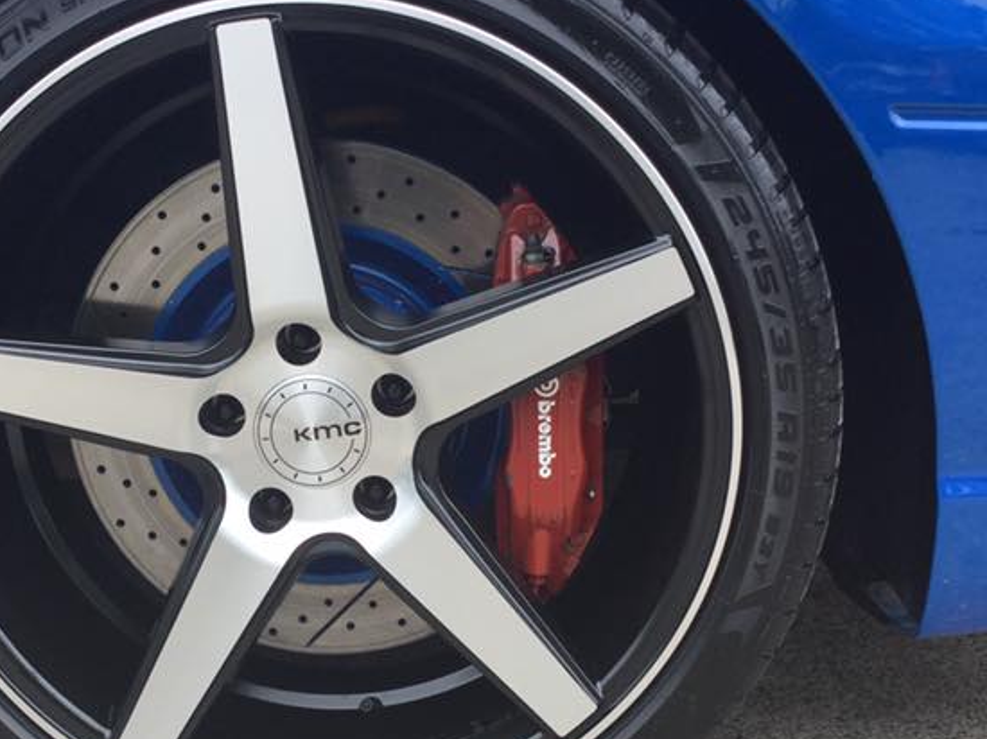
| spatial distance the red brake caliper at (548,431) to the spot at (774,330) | 0.19 m |
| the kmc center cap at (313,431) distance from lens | 1.39 m |
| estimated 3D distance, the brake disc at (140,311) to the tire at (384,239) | 0.17 m |
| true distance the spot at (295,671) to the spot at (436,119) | 0.39 m |
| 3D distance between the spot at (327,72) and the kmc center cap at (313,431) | 0.26 m |
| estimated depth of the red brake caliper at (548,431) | 1.48 m |
